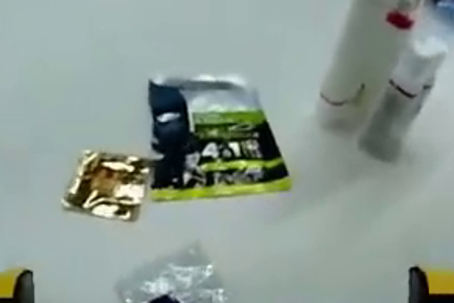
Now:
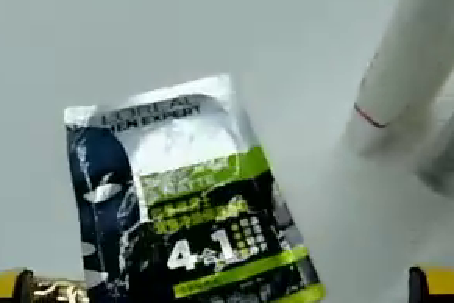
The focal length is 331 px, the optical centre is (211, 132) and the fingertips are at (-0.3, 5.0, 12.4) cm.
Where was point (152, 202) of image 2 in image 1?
[197, 124]
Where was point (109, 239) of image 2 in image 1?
[168, 138]
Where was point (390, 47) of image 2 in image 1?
[337, 58]
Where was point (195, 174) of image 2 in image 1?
[223, 116]
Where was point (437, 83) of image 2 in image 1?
[374, 90]
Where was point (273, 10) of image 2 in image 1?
[281, 44]
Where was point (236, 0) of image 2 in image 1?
[257, 35]
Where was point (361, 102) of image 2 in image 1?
[323, 90]
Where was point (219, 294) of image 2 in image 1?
[230, 173]
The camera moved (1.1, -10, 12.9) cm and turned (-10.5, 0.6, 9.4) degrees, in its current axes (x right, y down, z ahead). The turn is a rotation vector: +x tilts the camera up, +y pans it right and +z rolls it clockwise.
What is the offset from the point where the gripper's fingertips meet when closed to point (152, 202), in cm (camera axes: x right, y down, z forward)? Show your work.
Same point in image 1: (197, 124)
Lens distortion: small
Without the rotation = (197, 124) rotated by (10.5, -0.6, -9.4) degrees = (187, 65)
Shift in y = 65 - 202 = -137 px
Pixels from centre = 65 - 132 = -67 px
Depth = (focal length · move down - pixels from centre · move ahead) / shift = (331 · (-10) - (-67) · 12.9) / (-137) = (-3310 - (-864.3)) / (-137) = -2445.7 / (-137) = 17.9 cm
Right of the camera ≈ -3.3 cm
Down from the camera ≈ 3.9 cm
Offset = (right, down, depth) - fingertips = (-3.3, 3.9, 17.9) - (-0.3, 5.0, 12.4) = (-3.0, -1.1, 5.5) cm
Between the fingers? no
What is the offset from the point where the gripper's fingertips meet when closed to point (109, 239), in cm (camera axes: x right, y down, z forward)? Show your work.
Same point in image 1: (168, 138)
Lens distortion: large, but it has little effect on this depth
Without the rotation = (168, 138) rotated by (10.5, -0.6, -9.4) degrees = (161, 84)
Shift in y = 84 - 239 = -155 px
Pixels from centre = 84 - 132 = -48 px
Depth = (focal length · move down - pixels from centre · move ahead) / shift = (331 · (-10) - (-48) · 12.9) / (-155) = (-3310 - (-619.2)) / (-155) = -2690.8 / (-155) = 17.4 cm
Right of the camera ≈ -5.7 cm
Down from the camera ≈ 6.1 cm
Offset = (right, down, depth) - fingertips = (-5.7, 6.1, 17.4) - (-0.3, 5.0, 12.4) = (-5.4, 1.1, 5.0) cm
Between the fingers? no
